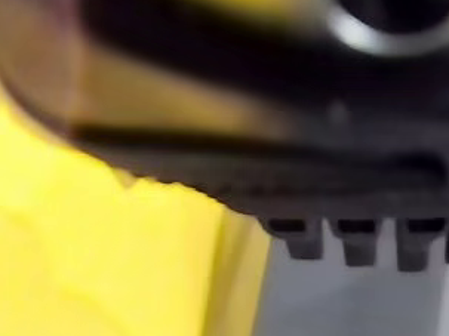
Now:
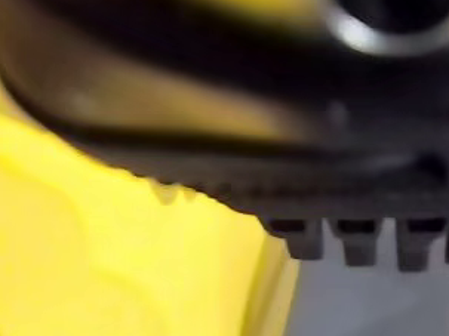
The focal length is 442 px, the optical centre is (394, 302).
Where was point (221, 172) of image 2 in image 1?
on the gripper
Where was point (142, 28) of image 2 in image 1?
on the gripper
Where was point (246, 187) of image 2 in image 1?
on the gripper
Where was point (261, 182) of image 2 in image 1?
on the gripper
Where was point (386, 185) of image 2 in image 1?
on the gripper
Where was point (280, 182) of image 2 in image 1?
on the gripper
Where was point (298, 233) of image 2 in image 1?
on the gripper
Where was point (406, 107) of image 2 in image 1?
on the gripper
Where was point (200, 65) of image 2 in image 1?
on the gripper
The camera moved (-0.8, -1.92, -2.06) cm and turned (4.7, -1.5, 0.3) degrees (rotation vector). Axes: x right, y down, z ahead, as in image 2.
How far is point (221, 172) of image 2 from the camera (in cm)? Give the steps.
In image 1: it moves with the camera, so can't triangulate
Depth by eye ≈ 5.8 cm
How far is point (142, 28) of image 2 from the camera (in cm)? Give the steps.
In image 1: it moves with the camera, so can't triangulate
Depth by eye ≈ 4.1 cm
